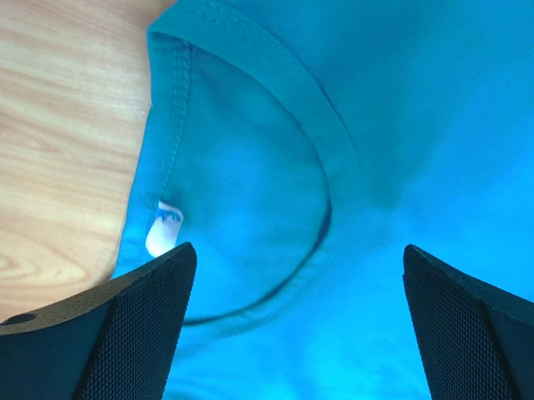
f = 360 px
Query: Compared to the small white neck label seen at <160, 242>, which way vertically is the teal cloth seen at <370, 126> in the image, down or up?
Result: up
Query: Someone wants to drag the teal cloth seen at <370, 126> to the small white neck label seen at <160, 242>. Do they drag it right or left in the picture?
Result: left
